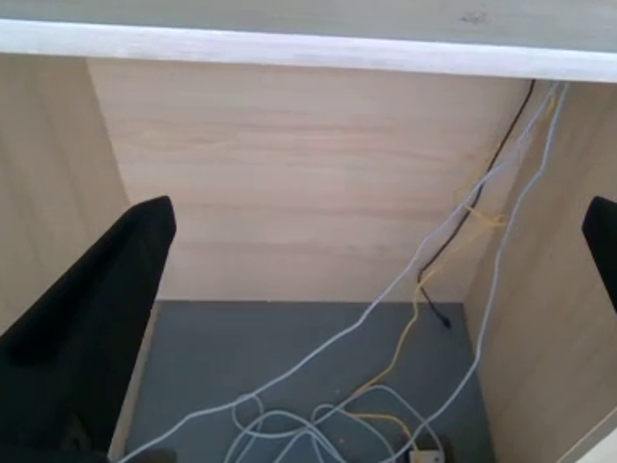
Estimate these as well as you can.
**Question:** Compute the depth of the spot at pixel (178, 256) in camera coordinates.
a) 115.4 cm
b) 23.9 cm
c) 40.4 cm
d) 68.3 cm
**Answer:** a

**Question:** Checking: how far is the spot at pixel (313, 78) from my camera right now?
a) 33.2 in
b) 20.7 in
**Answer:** a

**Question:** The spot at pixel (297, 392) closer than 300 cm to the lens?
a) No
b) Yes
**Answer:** b

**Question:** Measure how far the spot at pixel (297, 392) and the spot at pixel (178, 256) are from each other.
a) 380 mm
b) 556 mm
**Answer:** a

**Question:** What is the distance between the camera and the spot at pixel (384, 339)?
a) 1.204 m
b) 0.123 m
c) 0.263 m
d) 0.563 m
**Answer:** a

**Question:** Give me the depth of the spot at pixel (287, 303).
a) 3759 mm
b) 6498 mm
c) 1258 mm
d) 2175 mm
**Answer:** c

